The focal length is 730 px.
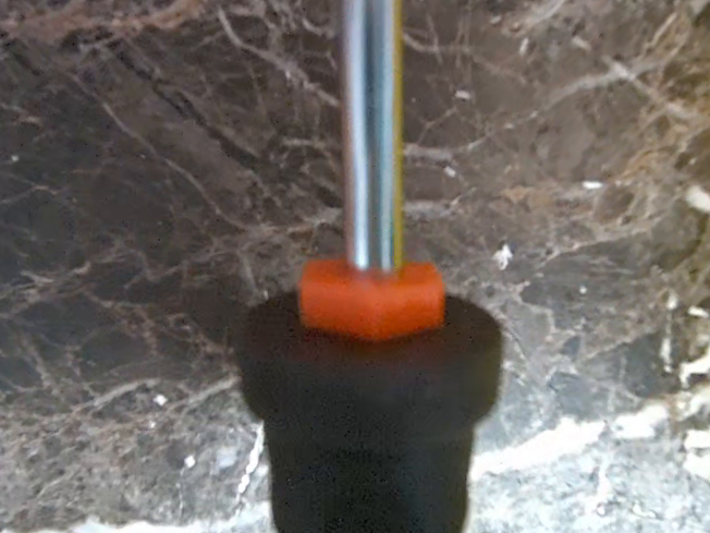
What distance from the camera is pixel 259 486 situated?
15.7cm

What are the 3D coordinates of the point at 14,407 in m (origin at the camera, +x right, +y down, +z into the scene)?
(-0.071, 0.028, 0.153)

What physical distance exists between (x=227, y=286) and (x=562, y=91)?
76mm

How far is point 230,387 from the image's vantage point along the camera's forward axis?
0.504 ft

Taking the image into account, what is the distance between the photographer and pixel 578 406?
0.155 metres

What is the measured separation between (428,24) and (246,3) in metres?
0.035

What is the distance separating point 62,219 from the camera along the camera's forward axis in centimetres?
14.8

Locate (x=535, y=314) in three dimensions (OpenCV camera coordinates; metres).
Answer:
(0.038, 0.010, 0.152)

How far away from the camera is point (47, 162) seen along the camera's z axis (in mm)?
146

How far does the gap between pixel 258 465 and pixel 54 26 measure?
9.1 centimetres

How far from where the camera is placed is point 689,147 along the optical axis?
14.7 centimetres

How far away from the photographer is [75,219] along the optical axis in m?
0.148

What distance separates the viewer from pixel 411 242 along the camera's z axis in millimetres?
150

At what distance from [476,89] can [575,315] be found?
1.89 inches

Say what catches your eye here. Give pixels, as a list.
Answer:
- screwdriver [369,525]
